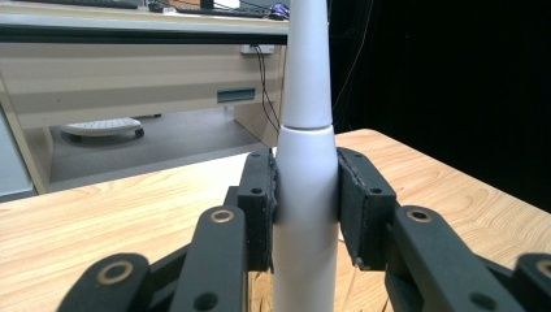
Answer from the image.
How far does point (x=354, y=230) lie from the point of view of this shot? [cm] 8.2cm
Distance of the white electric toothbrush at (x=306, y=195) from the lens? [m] 0.091m
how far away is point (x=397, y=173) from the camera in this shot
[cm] 43.6cm
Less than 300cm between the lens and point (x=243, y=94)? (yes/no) yes
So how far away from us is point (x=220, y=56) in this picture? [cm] 131.4cm
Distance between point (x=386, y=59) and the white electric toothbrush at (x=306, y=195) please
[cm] 142.4cm
